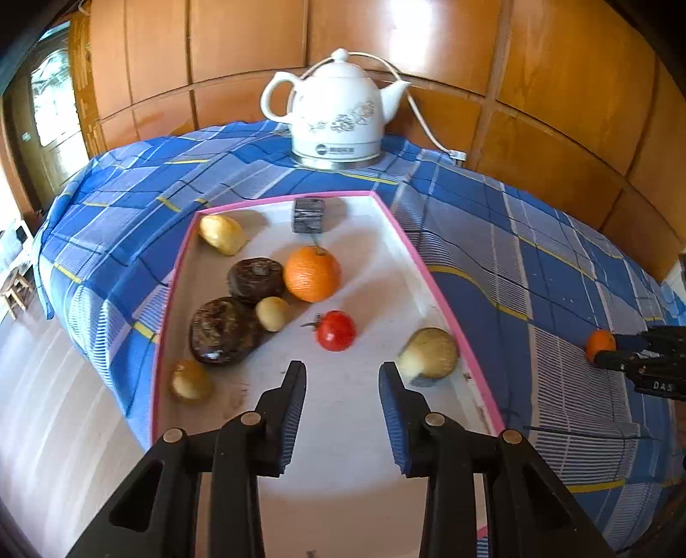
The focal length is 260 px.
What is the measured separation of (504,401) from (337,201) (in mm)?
237

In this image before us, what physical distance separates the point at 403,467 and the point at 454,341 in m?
0.105

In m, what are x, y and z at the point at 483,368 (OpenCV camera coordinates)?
(0.099, 0.048, 0.159)

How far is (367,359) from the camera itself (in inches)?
6.78

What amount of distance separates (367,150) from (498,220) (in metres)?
0.225

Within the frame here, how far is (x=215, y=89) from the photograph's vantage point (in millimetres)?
487

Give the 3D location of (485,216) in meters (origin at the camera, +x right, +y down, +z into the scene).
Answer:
(0.205, -0.118, 0.319)

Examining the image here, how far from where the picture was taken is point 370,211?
0.270 meters

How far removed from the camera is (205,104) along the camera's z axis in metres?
0.527

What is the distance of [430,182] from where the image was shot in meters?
0.354

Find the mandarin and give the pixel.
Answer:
(599, 344)

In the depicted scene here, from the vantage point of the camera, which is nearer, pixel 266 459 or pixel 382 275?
pixel 266 459

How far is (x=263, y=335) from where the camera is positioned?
0.567ft

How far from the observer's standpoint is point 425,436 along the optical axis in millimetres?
73

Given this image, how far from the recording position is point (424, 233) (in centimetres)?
24.9

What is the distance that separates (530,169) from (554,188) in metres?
0.075

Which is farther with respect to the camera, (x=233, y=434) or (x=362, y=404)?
(x=362, y=404)

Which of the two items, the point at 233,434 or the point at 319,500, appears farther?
the point at 319,500
